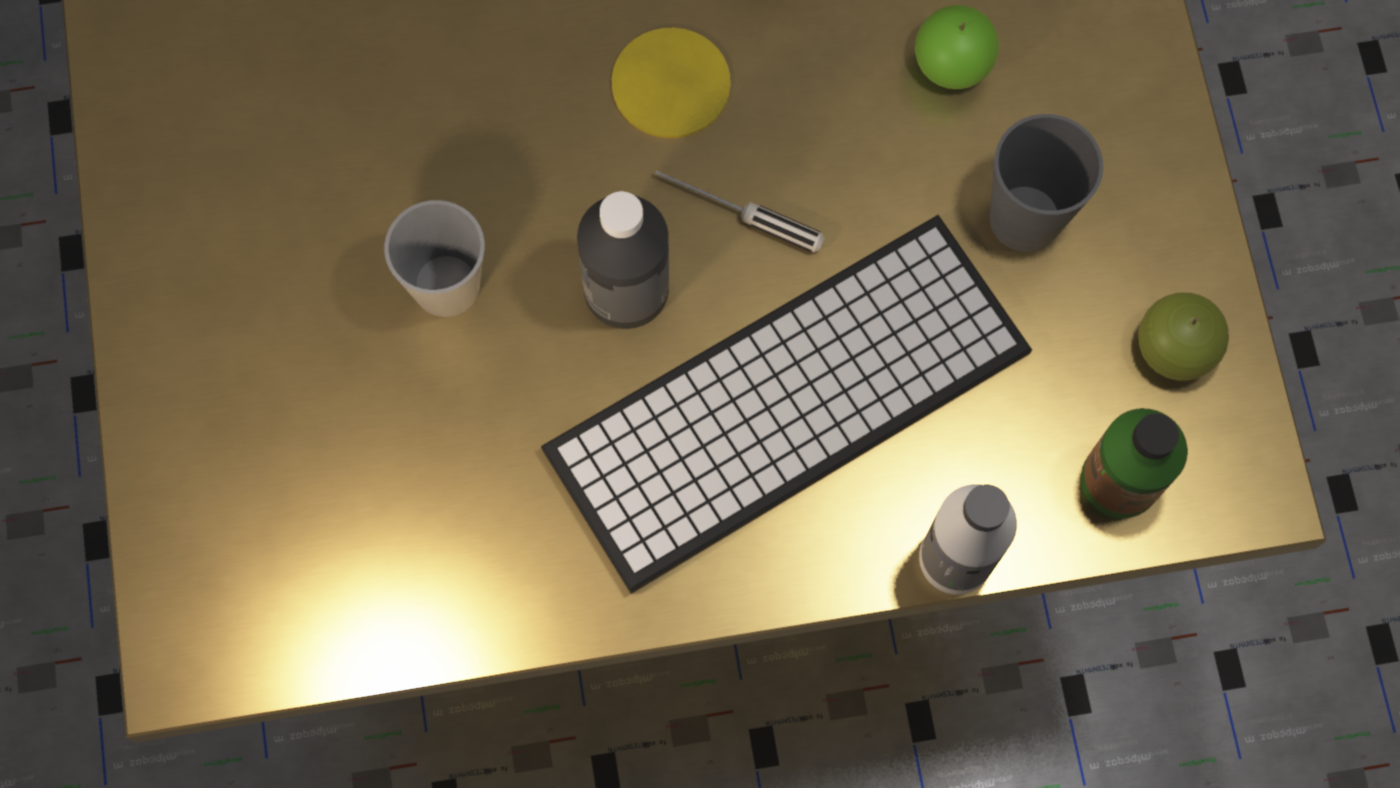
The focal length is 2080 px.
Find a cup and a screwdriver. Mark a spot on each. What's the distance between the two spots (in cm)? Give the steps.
Cup: pixel (437, 256), depth: about 161.2 cm
Screwdriver: pixel (768, 221), depth: about 161.2 cm
Gap across the image: about 25.8 cm
Depth gap = 161.2 - 161.2 = 0.0 cm
Total distance = sqrt(gap across the image^2 + depth gap^2) = sqrt(25.8^2 + 0.0^2) = 25.8 cm
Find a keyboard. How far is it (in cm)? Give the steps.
Position in the image: (784, 402)
Opposite edges: (585, 520), (983, 280)
Apparent size = sqrt((983 - 585)^2 + (520 - 280)^2) = 465 px
Actual size: about 35.7 cm
Depth = focal length * actual size / apparent size = 2080 * 35.7 / 465 = 159.7 cm
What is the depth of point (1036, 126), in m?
1.55
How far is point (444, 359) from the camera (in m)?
1.59
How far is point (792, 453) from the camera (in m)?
1.56
